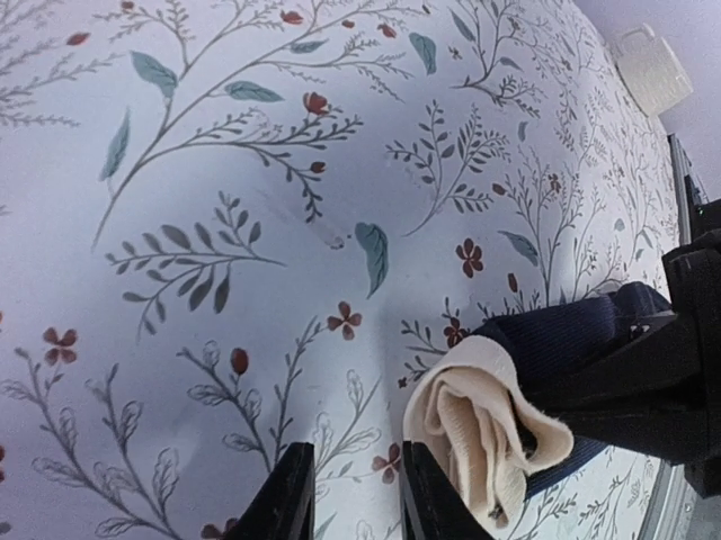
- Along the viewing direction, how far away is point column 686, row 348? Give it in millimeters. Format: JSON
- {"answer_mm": 90}
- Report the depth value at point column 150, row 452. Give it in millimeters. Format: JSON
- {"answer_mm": 91}
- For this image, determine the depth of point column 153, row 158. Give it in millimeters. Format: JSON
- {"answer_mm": 112}
